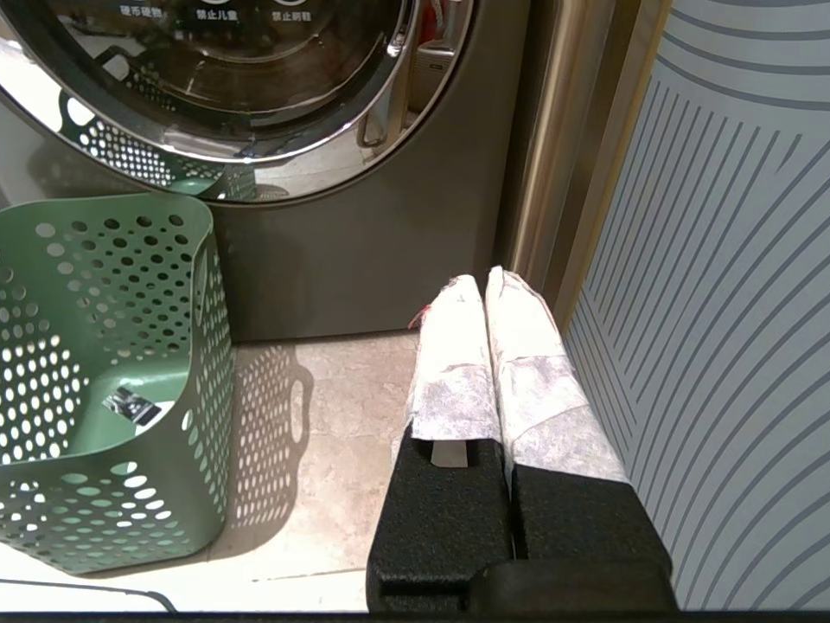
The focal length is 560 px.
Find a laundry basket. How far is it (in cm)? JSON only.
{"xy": [79, 323], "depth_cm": 78.8}
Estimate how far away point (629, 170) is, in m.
0.355
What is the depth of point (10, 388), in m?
0.672
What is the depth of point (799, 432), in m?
0.229
